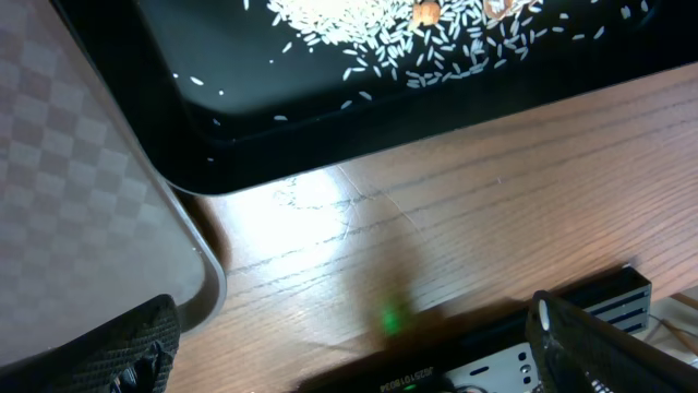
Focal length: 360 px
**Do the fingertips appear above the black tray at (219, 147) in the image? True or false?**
false

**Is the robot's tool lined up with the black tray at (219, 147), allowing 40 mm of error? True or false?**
false

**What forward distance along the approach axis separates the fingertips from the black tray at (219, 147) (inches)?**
4.2 in

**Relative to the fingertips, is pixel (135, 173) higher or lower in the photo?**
higher

